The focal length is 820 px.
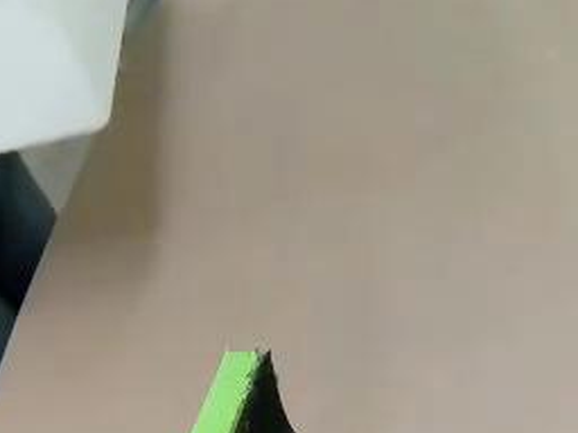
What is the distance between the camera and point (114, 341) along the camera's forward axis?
22.79 inches

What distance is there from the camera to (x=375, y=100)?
64.1 cm

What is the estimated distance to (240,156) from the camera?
64.9 centimetres

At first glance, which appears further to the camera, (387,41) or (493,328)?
(387,41)

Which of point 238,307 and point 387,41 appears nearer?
point 238,307

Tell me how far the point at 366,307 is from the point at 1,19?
0.288 meters

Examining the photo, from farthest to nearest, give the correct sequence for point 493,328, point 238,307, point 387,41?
point 387,41
point 238,307
point 493,328

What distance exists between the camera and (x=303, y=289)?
1.833 feet

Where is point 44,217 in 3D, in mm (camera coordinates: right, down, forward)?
(-304, 7, 987)

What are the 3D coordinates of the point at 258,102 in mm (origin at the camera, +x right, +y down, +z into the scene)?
(-26, -94, 678)

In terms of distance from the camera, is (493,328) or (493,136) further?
(493,136)

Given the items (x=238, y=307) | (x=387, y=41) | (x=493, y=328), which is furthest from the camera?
(x=387, y=41)

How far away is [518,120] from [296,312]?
0.216 metres

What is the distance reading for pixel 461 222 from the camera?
0.552 meters

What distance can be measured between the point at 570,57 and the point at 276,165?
24.7 centimetres

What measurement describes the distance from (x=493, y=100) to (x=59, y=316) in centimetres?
37.0

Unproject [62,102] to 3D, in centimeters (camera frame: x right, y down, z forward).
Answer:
(-13.4, -6.4, 46.7)

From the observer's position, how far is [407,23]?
0.684 m

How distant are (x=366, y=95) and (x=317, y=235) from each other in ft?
0.440

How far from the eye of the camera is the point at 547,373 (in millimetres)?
470

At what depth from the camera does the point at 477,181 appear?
56.8 centimetres

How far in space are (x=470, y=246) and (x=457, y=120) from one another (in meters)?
0.114

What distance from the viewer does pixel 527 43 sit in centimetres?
63.0
